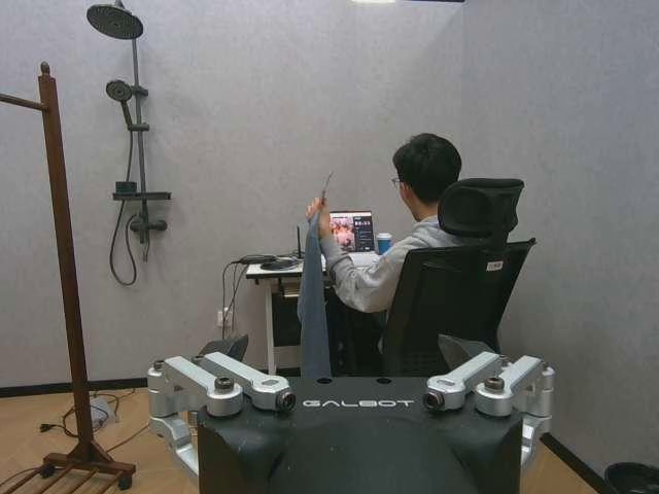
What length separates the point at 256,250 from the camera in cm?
236.0

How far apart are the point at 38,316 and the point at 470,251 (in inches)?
92.53

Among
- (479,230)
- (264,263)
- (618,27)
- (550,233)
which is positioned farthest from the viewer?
(264,263)

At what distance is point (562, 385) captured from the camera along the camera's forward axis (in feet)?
5.278

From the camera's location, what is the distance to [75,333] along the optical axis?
4.717 feet

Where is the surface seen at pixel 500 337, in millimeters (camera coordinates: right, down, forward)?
(878, 439, 2026)

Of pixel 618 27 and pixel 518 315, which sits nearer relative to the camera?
pixel 618 27

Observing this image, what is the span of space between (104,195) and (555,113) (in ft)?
7.379

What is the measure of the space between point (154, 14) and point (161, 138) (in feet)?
2.133

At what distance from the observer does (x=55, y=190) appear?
1386 mm

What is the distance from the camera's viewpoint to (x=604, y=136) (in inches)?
54.32

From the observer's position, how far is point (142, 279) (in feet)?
7.554

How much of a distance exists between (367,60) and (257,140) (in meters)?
0.777

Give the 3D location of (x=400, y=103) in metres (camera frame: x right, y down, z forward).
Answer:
(0.431, -0.858, 2.359)

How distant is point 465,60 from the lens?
7.601 ft

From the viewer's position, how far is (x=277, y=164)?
2.317m

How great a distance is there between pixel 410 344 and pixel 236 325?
4.503ft

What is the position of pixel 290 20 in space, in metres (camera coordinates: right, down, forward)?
(-0.197, -1.280, 2.233)

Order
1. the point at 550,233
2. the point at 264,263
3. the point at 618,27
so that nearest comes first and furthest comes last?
the point at 618,27 → the point at 550,233 → the point at 264,263

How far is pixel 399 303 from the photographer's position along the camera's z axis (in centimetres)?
120.7

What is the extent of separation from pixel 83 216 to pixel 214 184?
739mm

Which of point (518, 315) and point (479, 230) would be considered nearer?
point (479, 230)

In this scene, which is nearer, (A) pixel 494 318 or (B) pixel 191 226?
(A) pixel 494 318
